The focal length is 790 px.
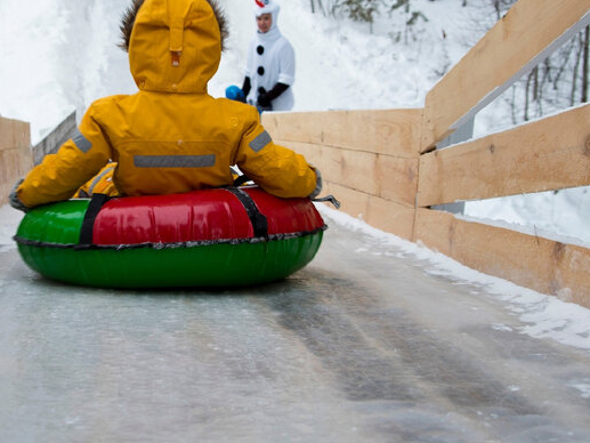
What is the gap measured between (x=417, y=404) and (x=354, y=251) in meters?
2.22

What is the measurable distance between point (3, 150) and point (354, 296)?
3266mm

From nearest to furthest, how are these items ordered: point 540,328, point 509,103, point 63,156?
1. point 540,328
2. point 63,156
3. point 509,103

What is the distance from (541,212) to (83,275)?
5.21 m

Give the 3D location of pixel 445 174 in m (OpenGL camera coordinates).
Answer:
(0.61, 0.21, -3.45)

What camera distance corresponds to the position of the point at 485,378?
1698 mm

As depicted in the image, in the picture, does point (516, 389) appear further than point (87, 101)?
No

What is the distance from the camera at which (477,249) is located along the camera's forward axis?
3.06 metres

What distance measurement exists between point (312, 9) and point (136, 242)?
1075 centimetres

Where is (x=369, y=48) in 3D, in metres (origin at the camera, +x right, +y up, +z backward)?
(1.04, 2.49, -11.53)

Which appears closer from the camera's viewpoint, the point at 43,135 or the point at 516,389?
the point at 516,389

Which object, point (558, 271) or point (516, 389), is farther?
point (558, 271)

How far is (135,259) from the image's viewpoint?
8.44 ft

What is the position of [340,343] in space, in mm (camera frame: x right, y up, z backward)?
(98, -280, -1959)

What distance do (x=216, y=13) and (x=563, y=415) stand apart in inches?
74.8

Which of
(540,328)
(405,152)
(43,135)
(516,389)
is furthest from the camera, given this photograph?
(43,135)

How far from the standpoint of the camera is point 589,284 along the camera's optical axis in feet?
7.52

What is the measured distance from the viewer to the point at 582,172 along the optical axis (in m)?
2.48

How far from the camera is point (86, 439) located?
124 centimetres

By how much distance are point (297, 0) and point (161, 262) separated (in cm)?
1109

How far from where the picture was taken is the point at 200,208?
262cm

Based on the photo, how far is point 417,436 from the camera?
1.35 m

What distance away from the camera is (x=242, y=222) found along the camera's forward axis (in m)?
2.65
